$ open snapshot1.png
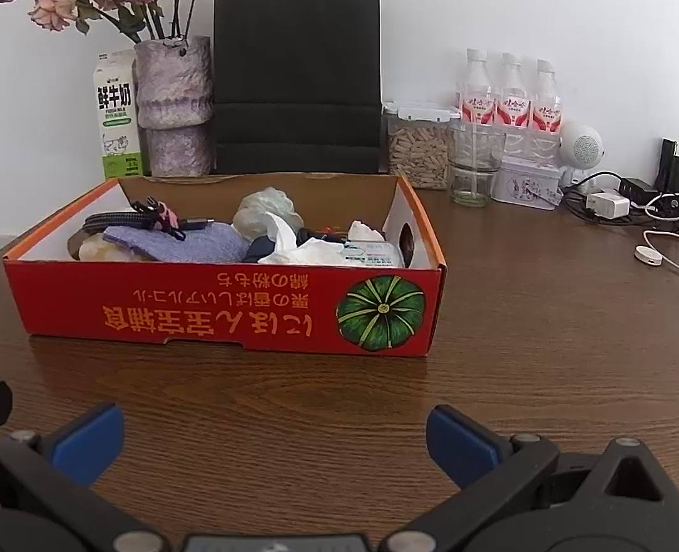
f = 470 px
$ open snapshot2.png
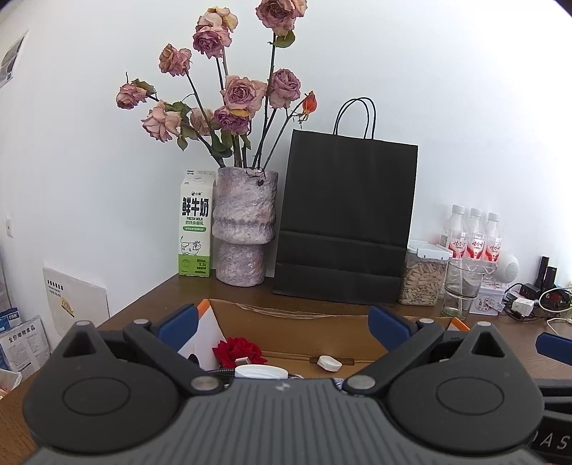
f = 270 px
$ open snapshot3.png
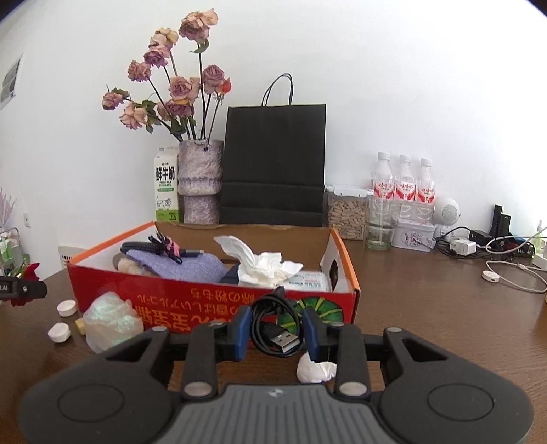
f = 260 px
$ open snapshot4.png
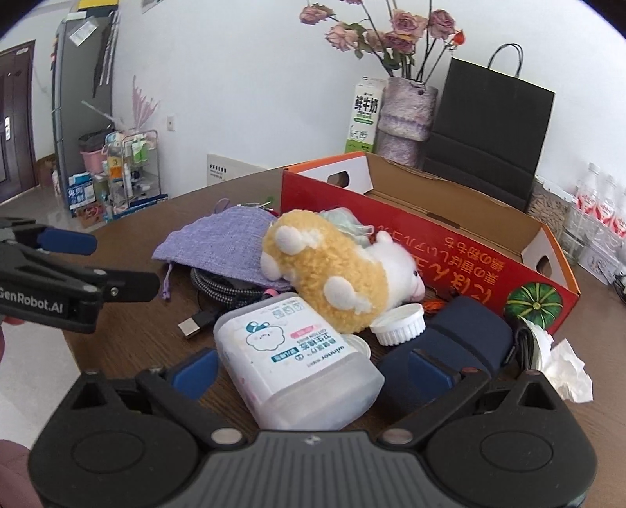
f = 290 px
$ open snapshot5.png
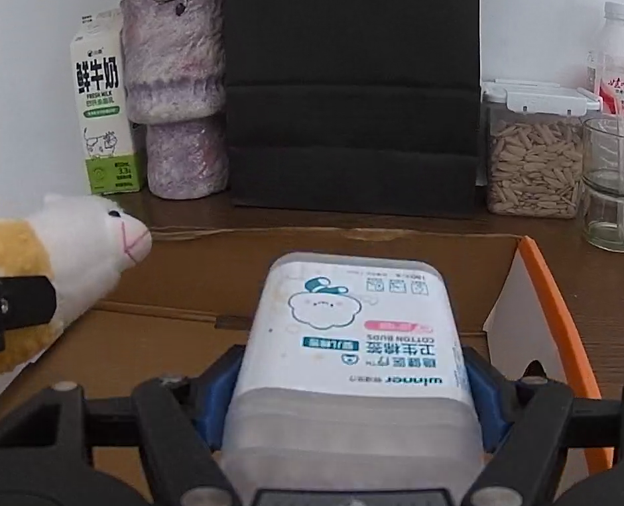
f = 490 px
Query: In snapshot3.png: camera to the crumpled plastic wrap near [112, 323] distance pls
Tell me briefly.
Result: Somewhere near 18.5 cm.
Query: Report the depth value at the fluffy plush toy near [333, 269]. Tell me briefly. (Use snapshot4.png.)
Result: Looks like 18.7 cm.
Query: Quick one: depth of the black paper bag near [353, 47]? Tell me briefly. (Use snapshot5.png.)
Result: Somewhere near 43.4 cm.
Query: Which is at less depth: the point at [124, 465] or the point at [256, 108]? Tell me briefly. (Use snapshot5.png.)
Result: The point at [124, 465] is nearer.
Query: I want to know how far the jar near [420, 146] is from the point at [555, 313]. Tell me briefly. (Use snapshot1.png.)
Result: Looks like 37.1 cm.
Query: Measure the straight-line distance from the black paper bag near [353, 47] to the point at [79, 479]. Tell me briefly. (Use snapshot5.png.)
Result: It comes to 44.4 cm.
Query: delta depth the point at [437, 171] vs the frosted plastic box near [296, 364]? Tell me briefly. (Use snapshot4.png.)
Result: It's 45.5 cm farther away.
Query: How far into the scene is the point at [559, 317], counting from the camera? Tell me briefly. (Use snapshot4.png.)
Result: Around 19.9 cm.
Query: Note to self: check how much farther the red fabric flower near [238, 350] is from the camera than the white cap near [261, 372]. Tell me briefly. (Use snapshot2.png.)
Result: 8.6 cm.
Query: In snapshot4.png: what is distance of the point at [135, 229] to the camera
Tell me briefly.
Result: 31.1 cm from the camera.
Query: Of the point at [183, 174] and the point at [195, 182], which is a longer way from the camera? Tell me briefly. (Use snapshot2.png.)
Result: Probably the point at [183, 174].
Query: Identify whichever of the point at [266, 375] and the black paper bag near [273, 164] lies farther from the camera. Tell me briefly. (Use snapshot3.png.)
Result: The farther one is the black paper bag near [273, 164].
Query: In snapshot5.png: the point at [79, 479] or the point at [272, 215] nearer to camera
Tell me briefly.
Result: I'd say the point at [79, 479].
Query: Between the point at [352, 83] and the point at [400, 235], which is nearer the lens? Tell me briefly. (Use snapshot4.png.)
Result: The point at [400, 235] is nearer the lens.
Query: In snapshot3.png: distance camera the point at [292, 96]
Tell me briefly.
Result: Its depth is about 66.4 cm.
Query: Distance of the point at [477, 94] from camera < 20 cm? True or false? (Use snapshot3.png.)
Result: false
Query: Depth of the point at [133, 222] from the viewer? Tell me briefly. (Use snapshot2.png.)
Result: The point at [133, 222] sits about 67.8 cm away.
